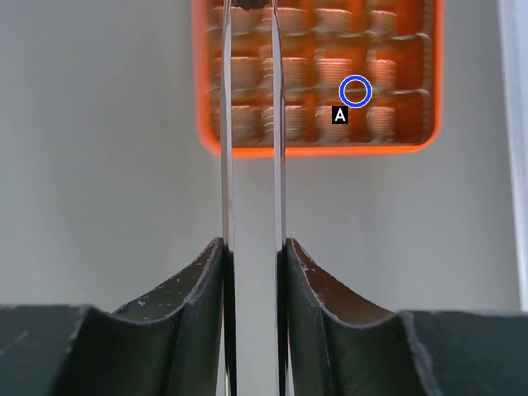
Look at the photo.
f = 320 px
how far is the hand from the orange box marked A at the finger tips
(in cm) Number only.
19.7
